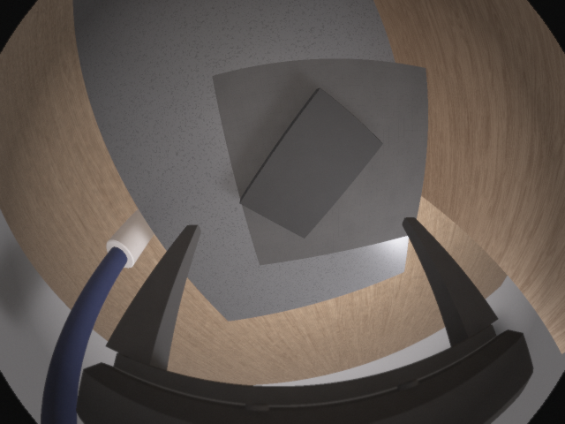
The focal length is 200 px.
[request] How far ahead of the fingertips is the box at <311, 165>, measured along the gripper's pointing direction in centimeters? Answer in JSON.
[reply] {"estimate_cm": 20.8}
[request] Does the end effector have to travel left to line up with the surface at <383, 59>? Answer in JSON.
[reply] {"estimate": false}
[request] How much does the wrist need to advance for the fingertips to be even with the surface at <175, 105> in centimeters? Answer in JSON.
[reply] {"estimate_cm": 23.9}
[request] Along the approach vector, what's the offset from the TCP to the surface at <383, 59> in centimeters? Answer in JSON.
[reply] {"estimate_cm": 27.3}
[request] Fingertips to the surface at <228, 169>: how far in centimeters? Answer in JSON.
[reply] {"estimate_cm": 25.8}
